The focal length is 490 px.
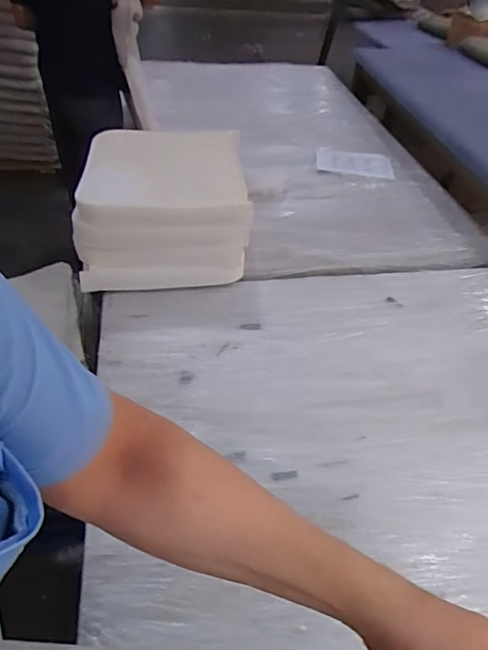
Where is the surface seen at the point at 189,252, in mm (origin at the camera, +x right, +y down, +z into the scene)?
(-135, -179, 1206)

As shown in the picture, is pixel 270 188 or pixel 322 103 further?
pixel 322 103

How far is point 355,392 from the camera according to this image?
1.06 metres

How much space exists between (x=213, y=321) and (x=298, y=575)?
866 mm

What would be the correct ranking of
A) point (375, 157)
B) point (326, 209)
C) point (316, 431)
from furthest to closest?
point (375, 157), point (326, 209), point (316, 431)

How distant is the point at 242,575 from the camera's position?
379 mm

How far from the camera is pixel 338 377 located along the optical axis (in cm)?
109.3

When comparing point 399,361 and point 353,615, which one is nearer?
point 353,615

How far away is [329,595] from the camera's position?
1.168 feet

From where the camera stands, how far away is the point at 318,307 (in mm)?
1242

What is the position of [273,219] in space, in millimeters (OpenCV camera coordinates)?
(94, -336, 1559)

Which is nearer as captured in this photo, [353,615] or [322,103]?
[353,615]

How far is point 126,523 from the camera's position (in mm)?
375

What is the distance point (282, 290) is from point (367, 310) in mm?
222

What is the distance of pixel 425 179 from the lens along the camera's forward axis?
1.94 metres

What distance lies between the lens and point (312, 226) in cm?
151.7

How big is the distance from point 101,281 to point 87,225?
0.483 feet

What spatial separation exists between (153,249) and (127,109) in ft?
3.44

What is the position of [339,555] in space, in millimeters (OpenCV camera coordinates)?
(70, 170, 362)

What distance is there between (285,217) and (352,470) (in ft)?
2.97

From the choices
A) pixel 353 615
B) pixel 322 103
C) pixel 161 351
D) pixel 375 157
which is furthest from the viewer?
pixel 322 103

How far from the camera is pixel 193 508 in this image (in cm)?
36.8

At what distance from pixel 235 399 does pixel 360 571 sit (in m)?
0.68
